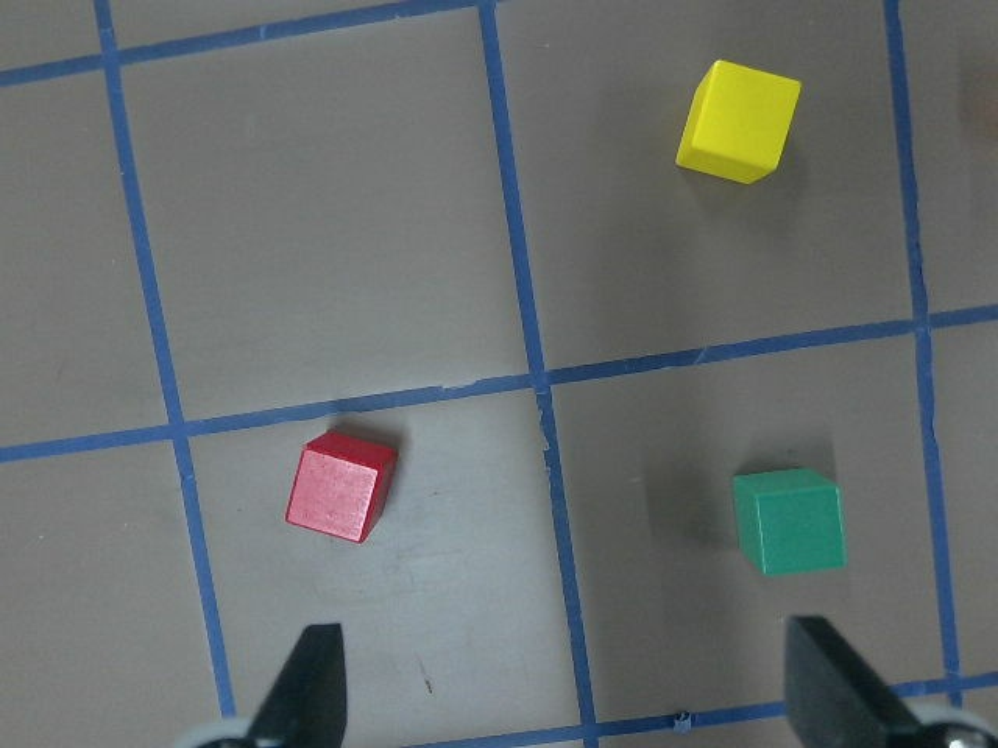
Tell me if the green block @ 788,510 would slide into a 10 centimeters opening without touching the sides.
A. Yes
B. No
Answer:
A.
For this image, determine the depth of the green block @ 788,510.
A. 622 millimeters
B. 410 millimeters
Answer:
B.
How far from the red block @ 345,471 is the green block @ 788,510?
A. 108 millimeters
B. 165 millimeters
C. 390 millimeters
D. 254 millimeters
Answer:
D.
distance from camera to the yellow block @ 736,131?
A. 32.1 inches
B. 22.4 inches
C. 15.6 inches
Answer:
C.
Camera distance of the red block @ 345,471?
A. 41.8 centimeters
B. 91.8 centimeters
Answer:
A.
